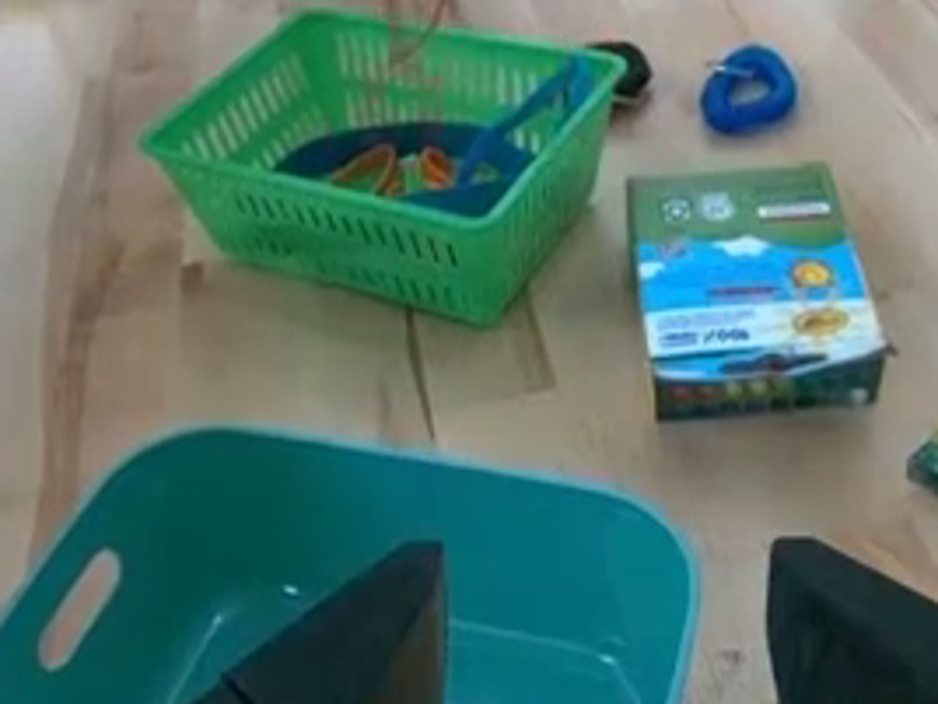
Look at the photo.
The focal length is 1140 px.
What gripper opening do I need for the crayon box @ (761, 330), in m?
approximately 0.072 metres
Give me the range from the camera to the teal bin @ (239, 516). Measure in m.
approximately 0.308 metres
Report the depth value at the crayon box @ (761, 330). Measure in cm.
approximately 34.9 centimetres
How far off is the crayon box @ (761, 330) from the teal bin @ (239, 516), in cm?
approximately 16.5 centimetres
